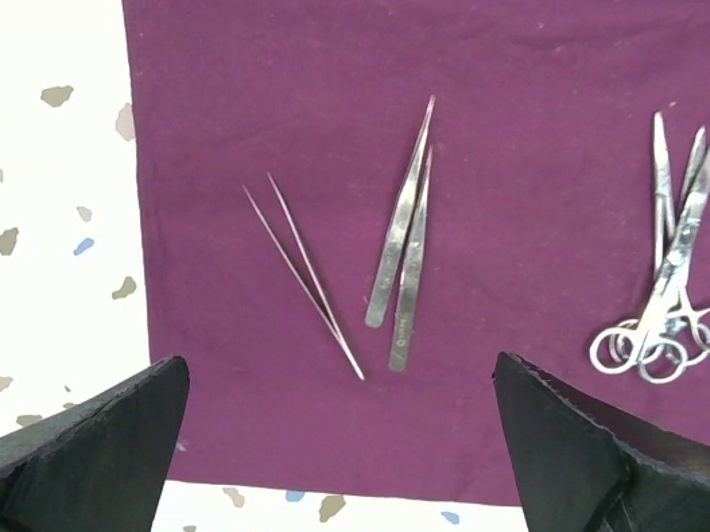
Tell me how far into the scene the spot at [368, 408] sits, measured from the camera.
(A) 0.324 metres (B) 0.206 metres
A
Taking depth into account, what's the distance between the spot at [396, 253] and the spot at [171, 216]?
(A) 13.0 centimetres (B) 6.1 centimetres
A
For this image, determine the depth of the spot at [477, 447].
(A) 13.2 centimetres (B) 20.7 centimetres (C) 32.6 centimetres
C
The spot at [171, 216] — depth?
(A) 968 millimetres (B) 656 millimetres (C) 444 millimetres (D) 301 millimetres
D
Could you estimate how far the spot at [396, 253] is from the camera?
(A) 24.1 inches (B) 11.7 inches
B
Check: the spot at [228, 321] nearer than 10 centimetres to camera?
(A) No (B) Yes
A
